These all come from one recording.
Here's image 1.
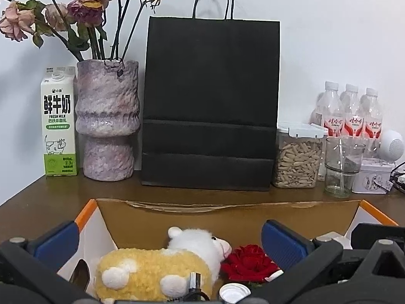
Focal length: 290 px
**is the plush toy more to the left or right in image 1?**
Left

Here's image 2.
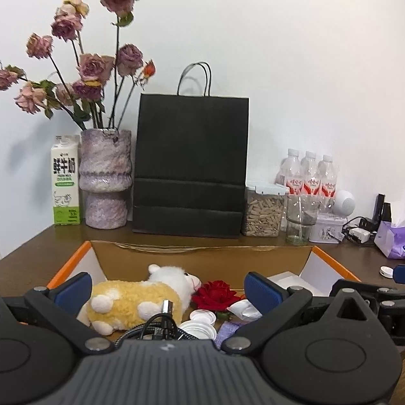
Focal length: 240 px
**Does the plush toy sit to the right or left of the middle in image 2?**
Left

